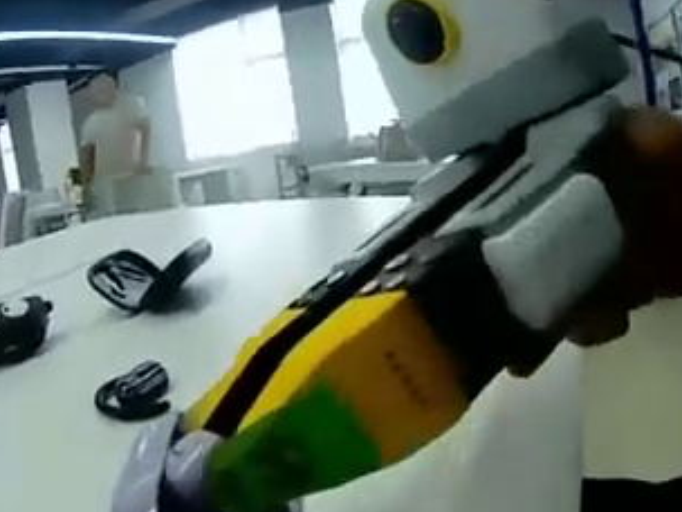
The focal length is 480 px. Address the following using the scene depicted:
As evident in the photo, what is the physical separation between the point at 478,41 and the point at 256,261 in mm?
375

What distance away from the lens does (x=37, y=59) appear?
14.854ft

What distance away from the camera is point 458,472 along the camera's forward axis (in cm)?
14.9

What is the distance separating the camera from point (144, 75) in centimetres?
559.3

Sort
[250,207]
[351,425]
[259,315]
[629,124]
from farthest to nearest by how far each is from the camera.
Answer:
1. [250,207]
2. [259,315]
3. [629,124]
4. [351,425]

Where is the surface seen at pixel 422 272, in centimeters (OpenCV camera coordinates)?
(1.4, 0.3, 8.3)

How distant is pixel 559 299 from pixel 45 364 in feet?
0.970

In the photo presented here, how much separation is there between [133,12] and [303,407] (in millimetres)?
5317

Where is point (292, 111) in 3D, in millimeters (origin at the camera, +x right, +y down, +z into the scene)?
(-462, -1543, 4867)

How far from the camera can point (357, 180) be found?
2469mm

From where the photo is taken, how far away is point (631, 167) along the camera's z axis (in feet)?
0.320

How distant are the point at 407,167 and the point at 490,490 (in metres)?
2.271

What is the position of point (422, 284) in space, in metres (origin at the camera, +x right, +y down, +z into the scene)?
(0.014, 0.005, 0.081)

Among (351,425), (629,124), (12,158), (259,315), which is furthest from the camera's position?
(12,158)

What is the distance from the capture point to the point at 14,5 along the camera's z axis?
9.779 ft

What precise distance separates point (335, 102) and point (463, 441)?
4776mm

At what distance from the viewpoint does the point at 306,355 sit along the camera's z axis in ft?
0.263

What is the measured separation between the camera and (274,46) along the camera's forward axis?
4.827 m

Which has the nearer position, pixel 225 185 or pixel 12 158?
pixel 225 185

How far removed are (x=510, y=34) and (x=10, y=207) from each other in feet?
7.818

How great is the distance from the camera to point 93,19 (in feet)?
13.125

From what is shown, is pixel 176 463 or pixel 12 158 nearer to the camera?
pixel 176 463

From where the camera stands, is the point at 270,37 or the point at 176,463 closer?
the point at 176,463
